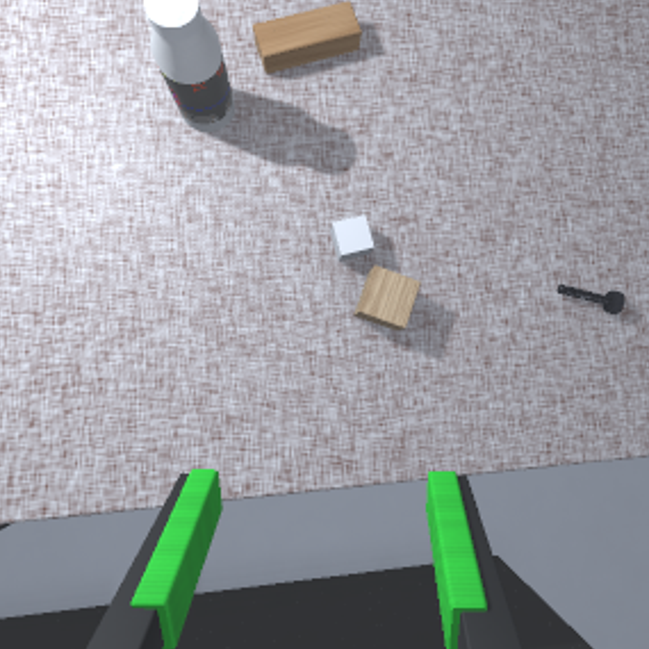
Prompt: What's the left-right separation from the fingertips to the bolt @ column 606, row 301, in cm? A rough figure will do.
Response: right 20cm

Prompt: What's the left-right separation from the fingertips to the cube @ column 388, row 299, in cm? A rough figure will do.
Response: right 3cm

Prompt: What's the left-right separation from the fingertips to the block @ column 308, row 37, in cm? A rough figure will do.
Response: left 3cm

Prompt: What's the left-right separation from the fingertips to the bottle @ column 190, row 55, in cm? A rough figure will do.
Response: left 10cm

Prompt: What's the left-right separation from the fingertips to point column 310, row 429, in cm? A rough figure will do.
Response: left 3cm

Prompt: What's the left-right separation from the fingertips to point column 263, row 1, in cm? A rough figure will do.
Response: left 8cm

